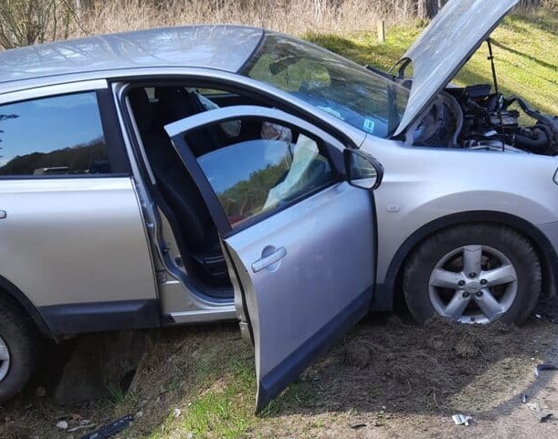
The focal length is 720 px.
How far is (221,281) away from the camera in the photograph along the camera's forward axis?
14.9 feet

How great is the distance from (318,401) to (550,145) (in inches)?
95.2

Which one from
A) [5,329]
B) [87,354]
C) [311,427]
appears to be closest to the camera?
[311,427]

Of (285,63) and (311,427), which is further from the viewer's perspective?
(285,63)

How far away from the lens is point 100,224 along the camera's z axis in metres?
4.15

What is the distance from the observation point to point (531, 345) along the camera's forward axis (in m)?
4.20

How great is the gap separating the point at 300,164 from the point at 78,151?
1314mm

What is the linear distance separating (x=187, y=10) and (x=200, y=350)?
35.2 feet

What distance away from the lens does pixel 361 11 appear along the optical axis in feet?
48.2

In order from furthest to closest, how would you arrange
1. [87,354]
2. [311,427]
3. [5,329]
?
[87,354] → [5,329] → [311,427]

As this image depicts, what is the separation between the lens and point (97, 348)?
17.4 ft

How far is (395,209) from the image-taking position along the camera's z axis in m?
4.12

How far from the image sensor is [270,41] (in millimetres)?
5046

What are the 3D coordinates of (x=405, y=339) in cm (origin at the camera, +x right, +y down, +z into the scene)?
(76, 72, 426)

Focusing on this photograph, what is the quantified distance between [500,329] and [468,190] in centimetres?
89

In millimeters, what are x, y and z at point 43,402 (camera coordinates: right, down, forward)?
(-1653, 1288, 5141)

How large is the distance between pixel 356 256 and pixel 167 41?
1.98 m

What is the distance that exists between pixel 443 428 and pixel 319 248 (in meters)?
1.11

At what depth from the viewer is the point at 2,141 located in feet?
14.2

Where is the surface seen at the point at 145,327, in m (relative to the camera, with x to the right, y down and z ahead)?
(-0.80, 0.65, 4.37)

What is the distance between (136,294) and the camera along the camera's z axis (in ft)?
14.1

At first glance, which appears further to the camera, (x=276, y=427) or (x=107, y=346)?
(x=107, y=346)
